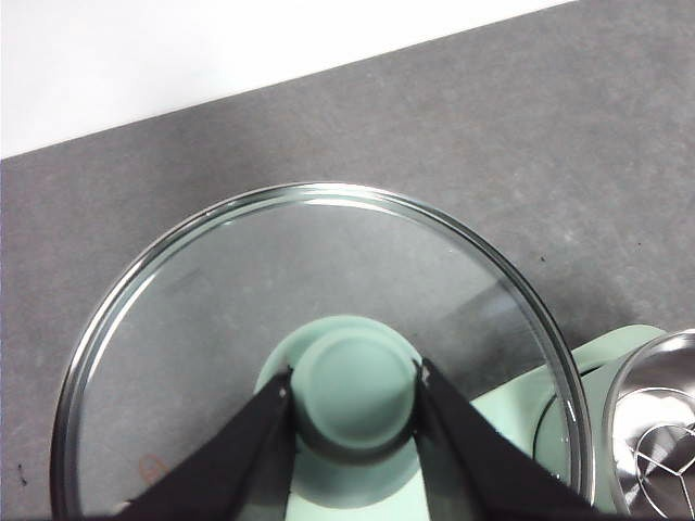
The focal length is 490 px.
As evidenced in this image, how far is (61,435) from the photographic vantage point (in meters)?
0.137

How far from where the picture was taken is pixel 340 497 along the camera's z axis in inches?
4.32

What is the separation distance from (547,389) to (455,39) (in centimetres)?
41.6

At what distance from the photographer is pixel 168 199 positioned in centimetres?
45.1

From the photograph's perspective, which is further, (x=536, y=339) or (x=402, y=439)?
(x=536, y=339)

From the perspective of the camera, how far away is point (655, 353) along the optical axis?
0.285 meters

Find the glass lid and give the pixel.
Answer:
(316, 272)

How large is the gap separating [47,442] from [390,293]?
28.2cm

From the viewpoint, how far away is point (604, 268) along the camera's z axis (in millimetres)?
467

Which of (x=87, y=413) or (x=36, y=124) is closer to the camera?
(x=87, y=413)

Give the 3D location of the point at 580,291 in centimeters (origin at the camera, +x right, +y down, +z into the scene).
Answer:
(20.6, 2.8, 45.5)

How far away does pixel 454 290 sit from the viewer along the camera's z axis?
424 mm

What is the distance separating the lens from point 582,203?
496 mm

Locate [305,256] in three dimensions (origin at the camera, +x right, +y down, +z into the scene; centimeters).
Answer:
(-4.3, -0.4, 41.9)

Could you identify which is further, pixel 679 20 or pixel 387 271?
pixel 679 20

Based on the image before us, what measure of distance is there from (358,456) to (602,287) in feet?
1.390

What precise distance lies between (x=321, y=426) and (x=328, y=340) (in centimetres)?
1.9

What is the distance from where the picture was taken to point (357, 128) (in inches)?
20.03
